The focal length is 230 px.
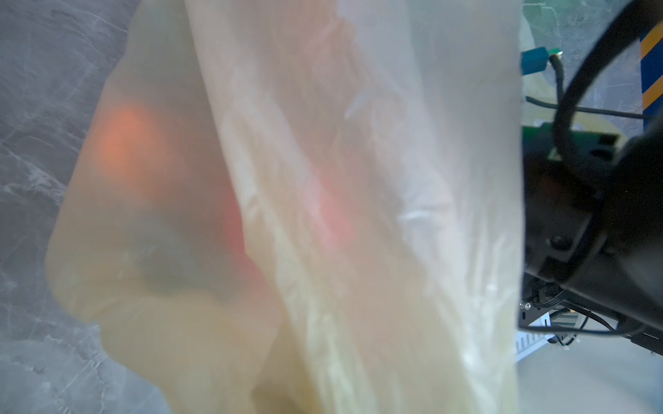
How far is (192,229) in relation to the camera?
0.634ft

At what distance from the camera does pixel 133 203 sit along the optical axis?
7.20 inches

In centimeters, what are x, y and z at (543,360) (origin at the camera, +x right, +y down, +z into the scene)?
(33.2, 22.3, 35.0)

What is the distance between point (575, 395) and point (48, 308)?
26.43 inches

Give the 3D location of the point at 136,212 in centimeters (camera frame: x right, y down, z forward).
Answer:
(-14.8, 0.7, 18.4)

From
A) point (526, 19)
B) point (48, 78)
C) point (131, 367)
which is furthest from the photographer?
point (526, 19)

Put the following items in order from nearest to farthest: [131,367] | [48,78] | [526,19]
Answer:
[48,78]
[131,367]
[526,19]

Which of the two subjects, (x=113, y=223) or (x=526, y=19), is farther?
(x=526, y=19)

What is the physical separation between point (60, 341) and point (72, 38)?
0.21 meters

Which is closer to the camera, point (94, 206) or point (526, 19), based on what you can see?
point (94, 206)

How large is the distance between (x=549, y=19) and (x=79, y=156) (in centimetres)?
52.8

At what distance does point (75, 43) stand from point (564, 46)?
53.2cm

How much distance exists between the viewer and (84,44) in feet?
0.55

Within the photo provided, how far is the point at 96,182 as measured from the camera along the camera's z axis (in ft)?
0.57

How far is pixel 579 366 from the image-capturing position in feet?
1.21

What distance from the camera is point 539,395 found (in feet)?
1.15

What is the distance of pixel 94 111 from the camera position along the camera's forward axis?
0.17 m

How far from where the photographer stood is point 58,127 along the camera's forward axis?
16.6 cm

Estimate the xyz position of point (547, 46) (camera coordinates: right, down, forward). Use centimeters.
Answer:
(29.2, -19.1, 30.2)

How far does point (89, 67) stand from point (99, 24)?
30mm

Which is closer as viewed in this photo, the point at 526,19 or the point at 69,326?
the point at 69,326

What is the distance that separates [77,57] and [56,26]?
21 millimetres

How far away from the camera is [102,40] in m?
0.17
